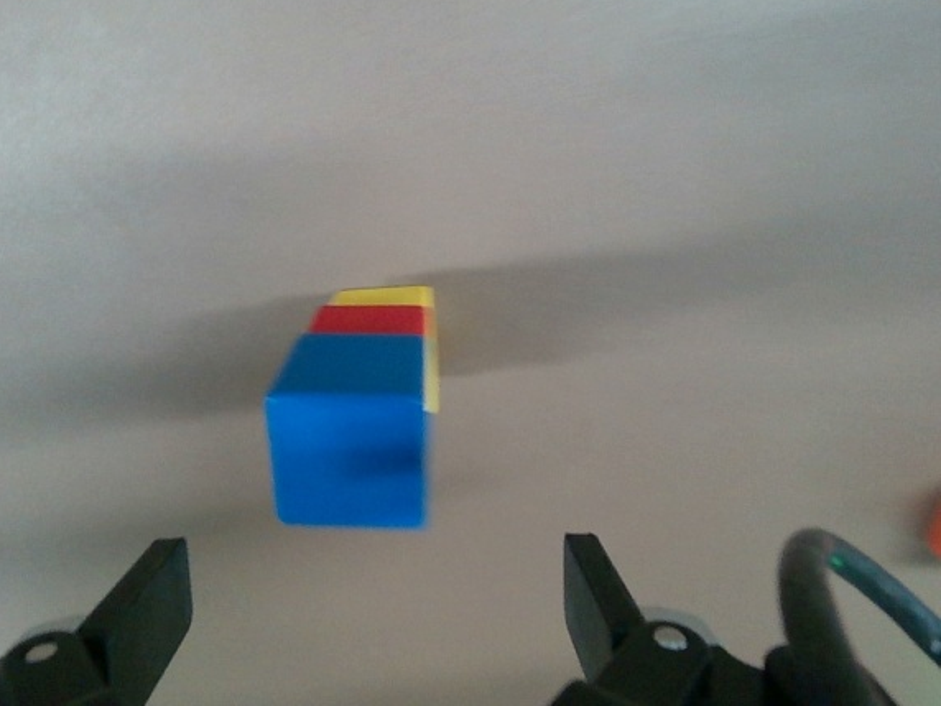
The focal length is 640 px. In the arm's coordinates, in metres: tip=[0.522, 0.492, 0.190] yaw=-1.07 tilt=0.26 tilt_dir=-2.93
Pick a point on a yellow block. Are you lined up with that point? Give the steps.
Yellow block: at (384, 295)
Spot straight below the gripper: (390, 469)
Gap right in the image ≈ -0.018 m
Gap up in the image ≈ 0.009 m
Image right, in the arm's axes = (cos(yaw), sin(yaw)) = (cos(-1.07), sin(-1.07)) = (0.480, -0.877)
Image up, in the arm's axes = (-sin(yaw), cos(yaw)) = (0.877, 0.480)
Move = gap right · image right + gap up · image up = -0.018 · (0.480, -0.877) + 0.009 · (0.877, 0.480) = (-0.001, 0.020) m
Goal = tip + move = (0.522, 0.492) + (-0.001, 0.020) = (0.521, 0.512) m
Distance to move = √((-0.001)² + 0.020²) = 0.02002 m
Lined up (within 0.02 m)? 0.02002 ≥ 0.02, so no
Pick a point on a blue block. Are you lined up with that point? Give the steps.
Blue block: at (346, 417)
Spot straight below the gripper: (390, 469)
Gap right in the image ≈ -0.013 m
Gap up in the image ≈ 0.017 m
Image right, in the arm's axes = (cos(yaw), sin(yaw)) = (cos(-1.07), sin(-1.07)) = (0.480, -0.877)
Image up, in the arm's axes = (-sin(yaw), cos(yaw)) = (0.877, 0.480)
Move = gap right · image right + gap up · image up = -0.013 · (0.480, -0.877) + 0.017 · (0.877, 0.480) = (0.009, 0.020) m
Goal = tip + move = (0.522, 0.492) + (0.009, 0.020) = (0.531, 0.512) m
Distance to move = √(0.009² + 0.020²) = 0.022 m
Lined up (within 0.02 m)? 0.022 ≥ 0.02, so no
